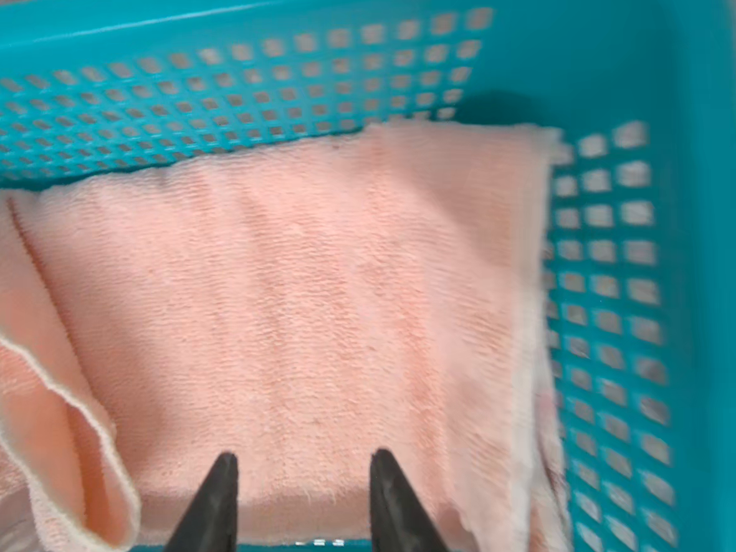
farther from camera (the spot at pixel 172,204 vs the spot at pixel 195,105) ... The spot at pixel 172,204
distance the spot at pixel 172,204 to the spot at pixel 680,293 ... 0.186 m
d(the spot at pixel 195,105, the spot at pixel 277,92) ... 0.033 m
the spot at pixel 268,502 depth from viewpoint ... 0.204 m
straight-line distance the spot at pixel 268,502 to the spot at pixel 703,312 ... 0.181 m
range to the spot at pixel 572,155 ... 0.164 m
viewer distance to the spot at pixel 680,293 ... 0.127 m
